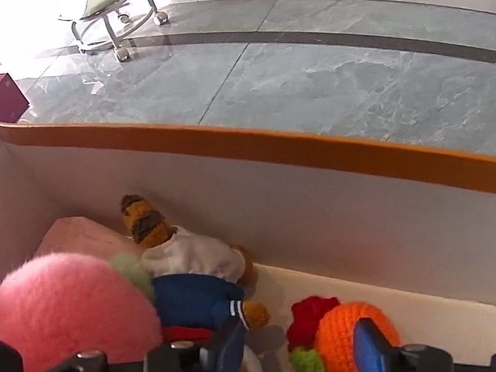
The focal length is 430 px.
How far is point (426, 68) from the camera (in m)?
0.918
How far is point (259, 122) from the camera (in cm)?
89.7
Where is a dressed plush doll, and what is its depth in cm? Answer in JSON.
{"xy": [194, 287], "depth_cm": 18.2}
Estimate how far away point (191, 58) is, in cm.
108.5
